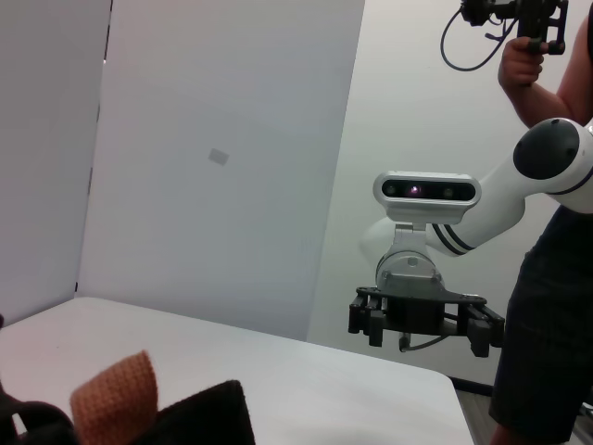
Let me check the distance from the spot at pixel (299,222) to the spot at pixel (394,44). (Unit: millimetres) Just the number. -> 1545
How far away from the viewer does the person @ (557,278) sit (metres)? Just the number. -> 1.089
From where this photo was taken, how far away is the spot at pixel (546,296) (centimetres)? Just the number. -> 110.7
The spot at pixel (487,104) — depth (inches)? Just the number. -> 88.8
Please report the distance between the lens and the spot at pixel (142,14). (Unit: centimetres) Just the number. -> 90.6
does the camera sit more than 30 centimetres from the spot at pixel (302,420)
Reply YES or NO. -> YES
